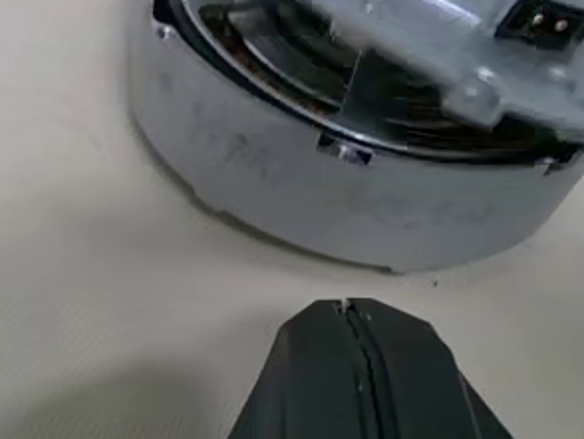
is the housing near (300, 169) further away than 20 centimetres from cam No
In this picture, how far from the camera is the surface at (88, 124)? Reply in plain English. The surface at (88, 124) sits about 12.6 centimetres away.
what is distance of the surface at (241, 118) to the camera
Reply in plain English. The depth is 10.3 centimetres.
